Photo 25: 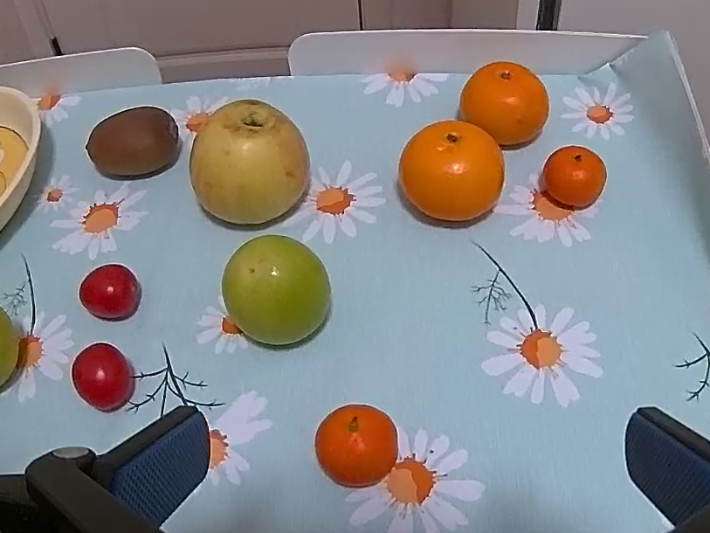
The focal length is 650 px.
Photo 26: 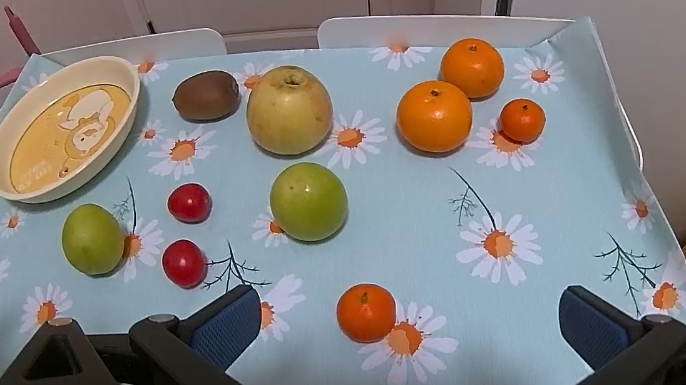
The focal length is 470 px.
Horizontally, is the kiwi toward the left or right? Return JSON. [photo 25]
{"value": "left"}
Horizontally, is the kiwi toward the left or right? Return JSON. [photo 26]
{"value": "left"}
